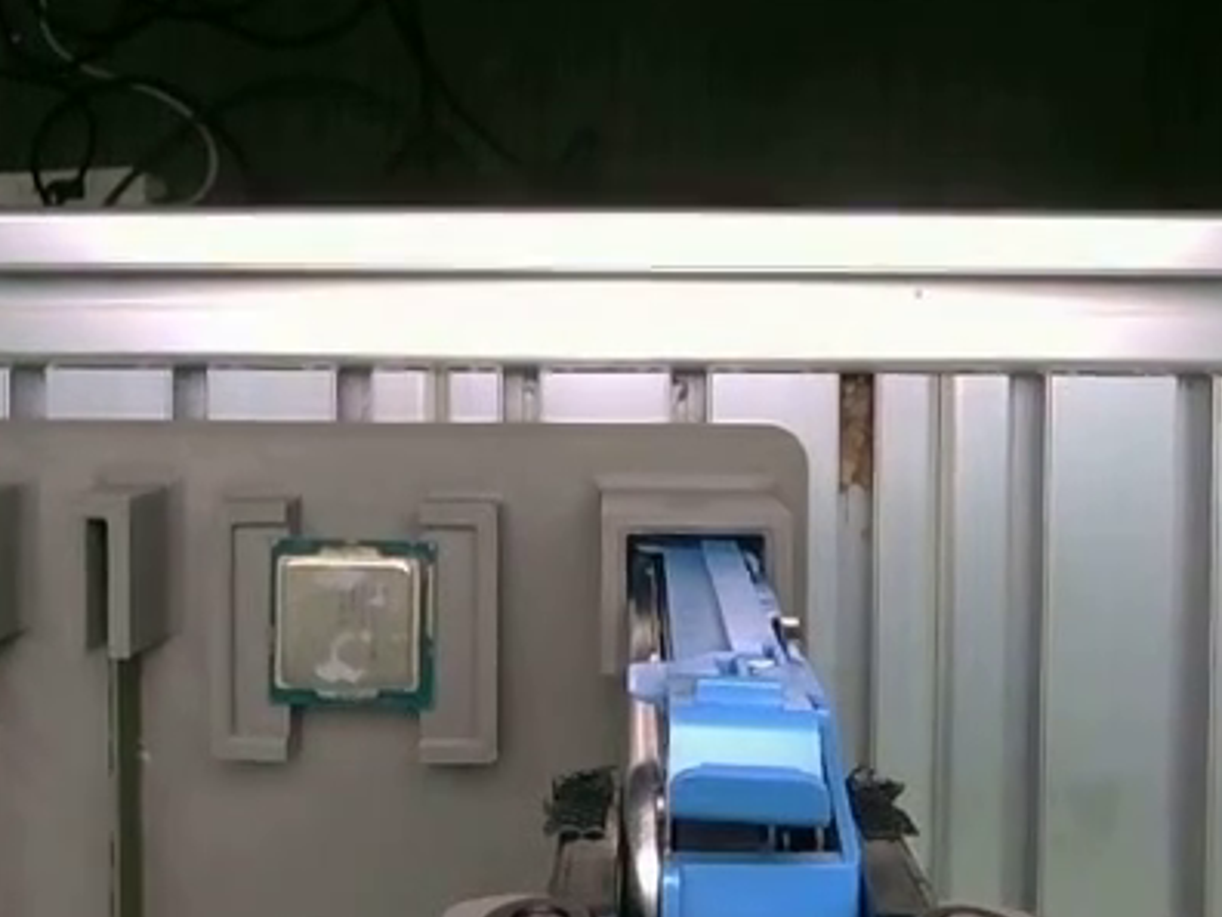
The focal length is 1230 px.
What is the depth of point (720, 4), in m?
1.125
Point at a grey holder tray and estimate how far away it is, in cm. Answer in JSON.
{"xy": [78, 483], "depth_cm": 28.3}
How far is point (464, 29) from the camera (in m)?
1.131
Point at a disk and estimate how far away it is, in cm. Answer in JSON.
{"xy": [708, 619], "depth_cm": 19.1}
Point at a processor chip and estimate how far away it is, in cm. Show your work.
Pixel: (353, 619)
Edge pixels: (269, 622), (433, 627)
Span in pixels = √((433 - 269)² + (627 - 622)²) = 164 px
Real span ≈ 3.7 cm
Distance from the camera = focal length · real span / span in pixels = 1230 · 3.7 / 164 = 27.8 cm
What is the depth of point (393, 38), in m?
1.133
